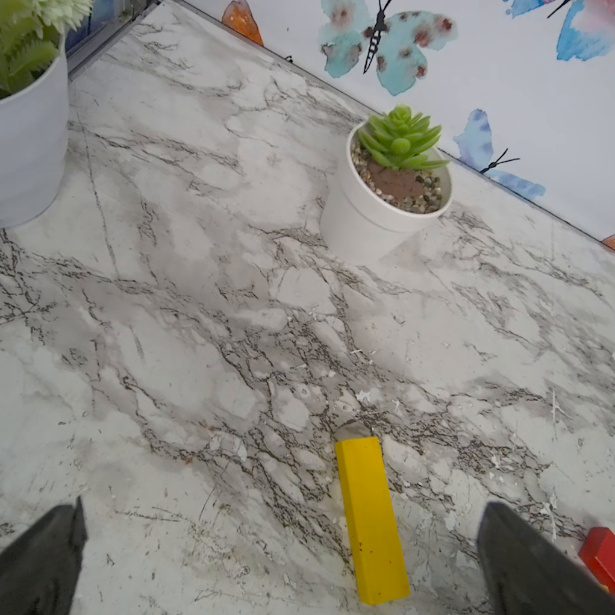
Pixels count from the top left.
(1) Looking at the yellow bar @ <377, 552>, how wide is it in centimetres?
Solution: 3.2 centimetres
(2) What's the range from the camera to the red block @ <614, 567> in centimetres?
Solution: 29.7 centimetres
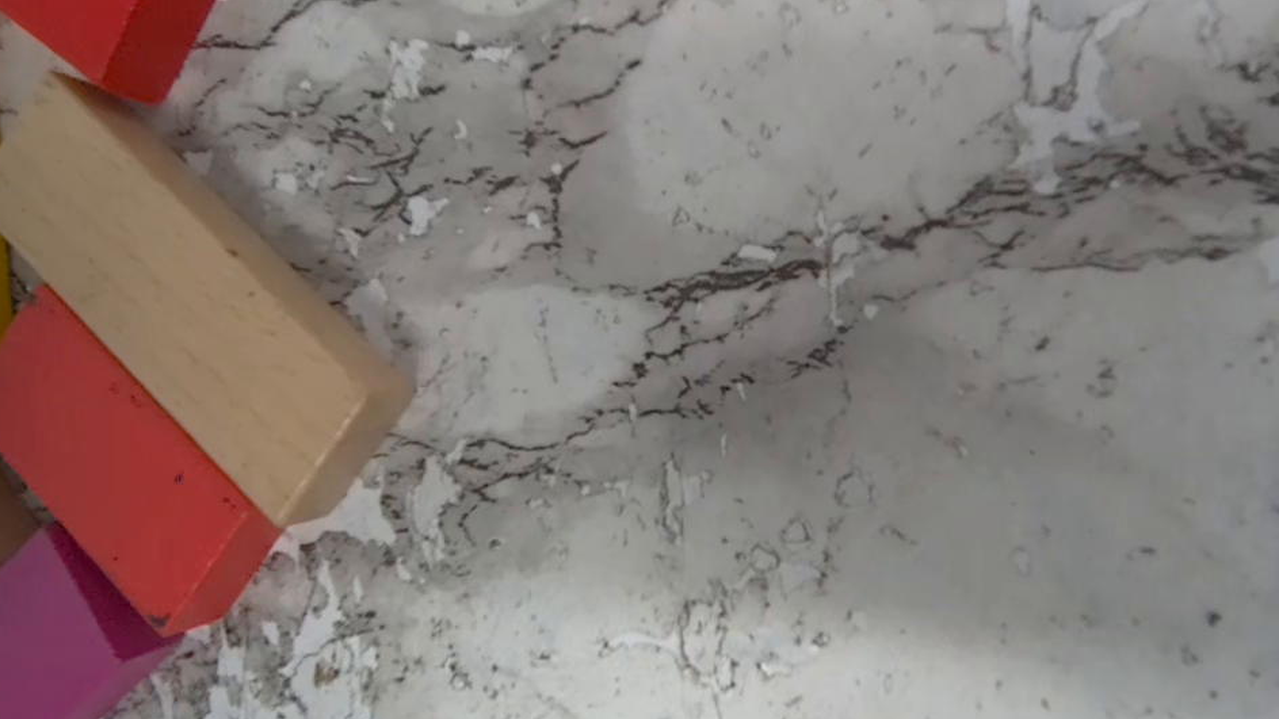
(3) Looking at the tan block @ <182, 290>, how wide is it in centimetres?
Solution: 3.2 centimetres
(4) What's the range from the camera to the tan block @ <182, 290> in centimetres?
Solution: 16.5 centimetres
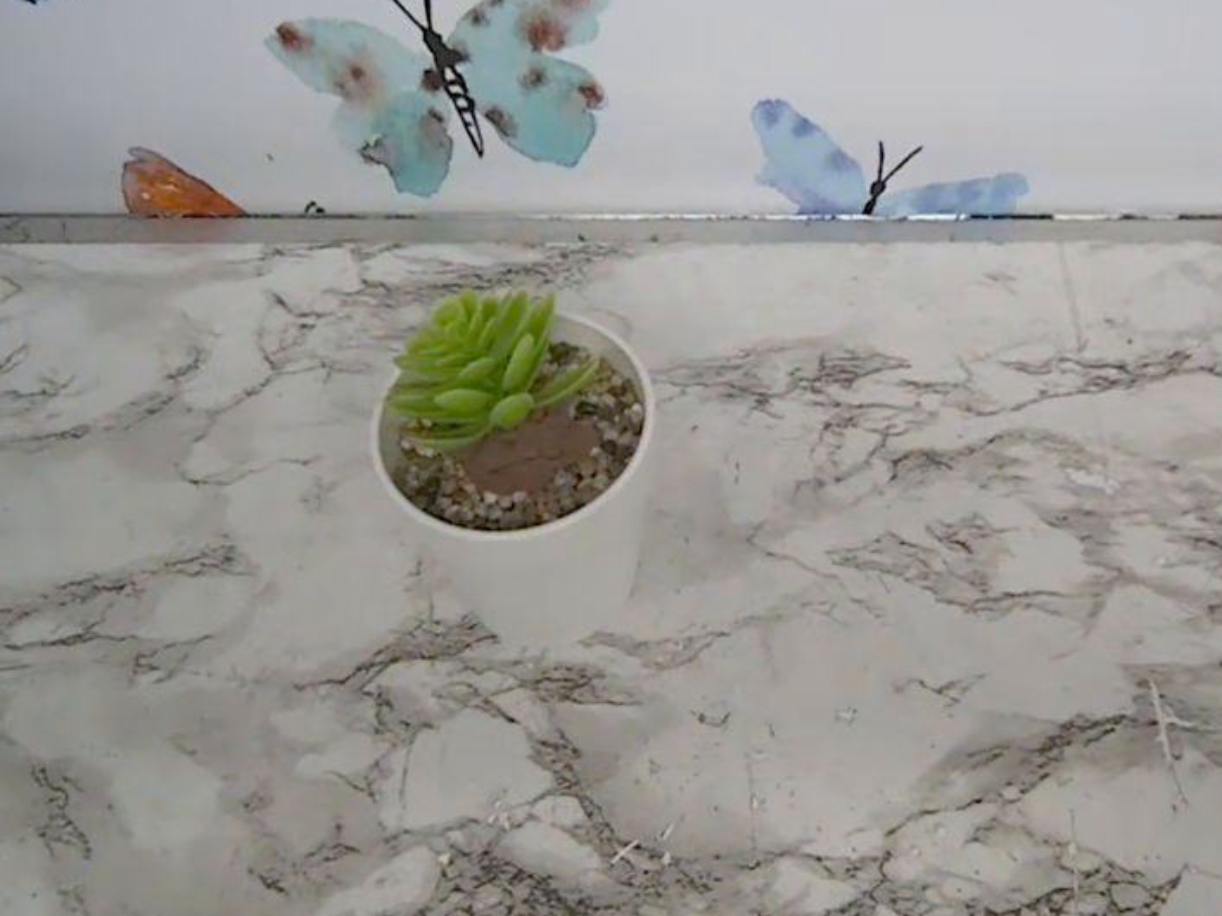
(5) Looking at the green succulent @ <483, 374>, how wide is it in centimetres?
Solution: 5.5 centimetres
(6) What's the range from the camera to the green succulent @ <483, 374> in centimetres?
Solution: 35.8 centimetres
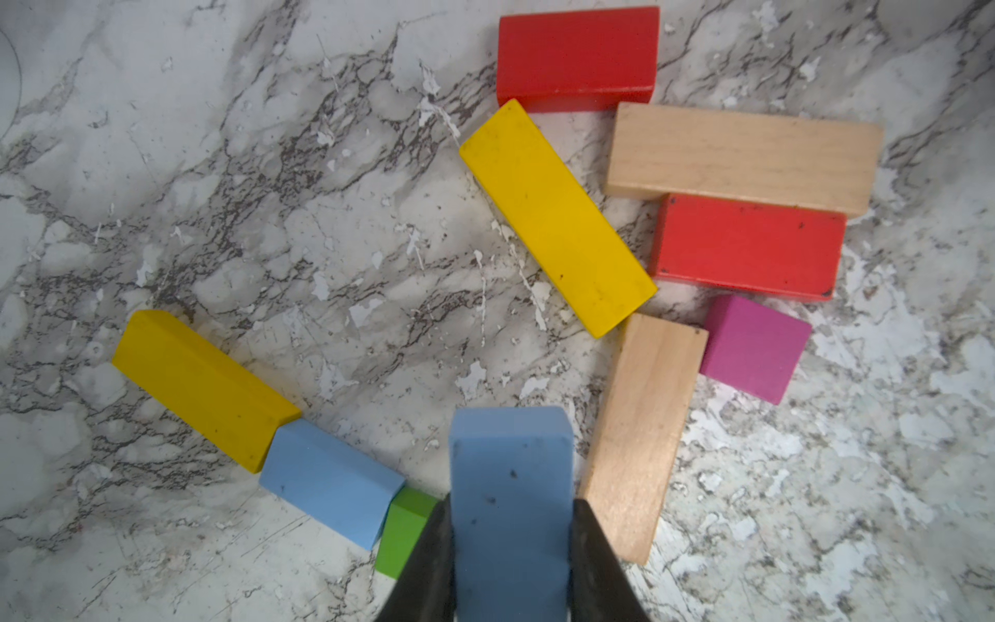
(7) What's the range from the camera to the green cube @ <412, 504> in centimetres?
Solution: 15.5 centimetres
